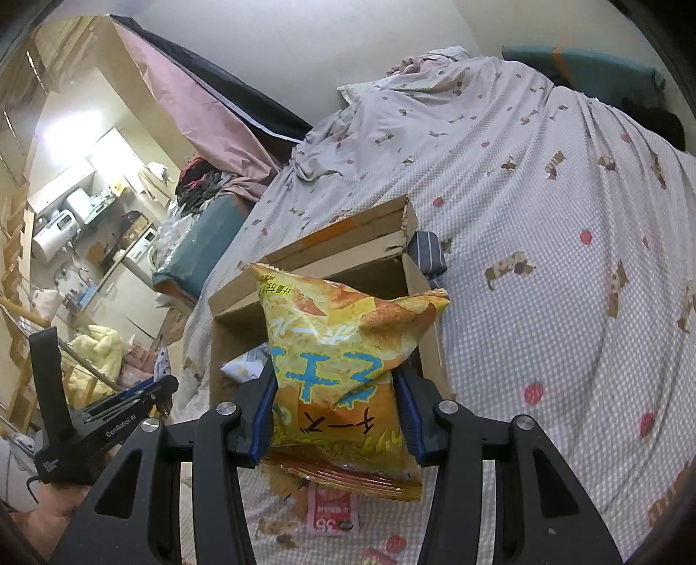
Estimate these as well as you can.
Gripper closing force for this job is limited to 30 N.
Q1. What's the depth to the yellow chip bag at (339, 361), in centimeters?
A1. 9.3 cm

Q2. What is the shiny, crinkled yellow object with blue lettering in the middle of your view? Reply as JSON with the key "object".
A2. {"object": "snack bag"}

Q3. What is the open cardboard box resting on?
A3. The open cardboard box is resting on the bed.

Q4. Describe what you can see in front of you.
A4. My two gripper fingers are around a shiny snack bag, with an open cardboard box behind it on a bed. The bed is covered with a pale checked sheet printed with dogs and strawberries. To the left, there is a cluttered area with a white water heater mounted on the wall.

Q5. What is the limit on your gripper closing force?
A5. My gripper closing force is limited to 30 N.

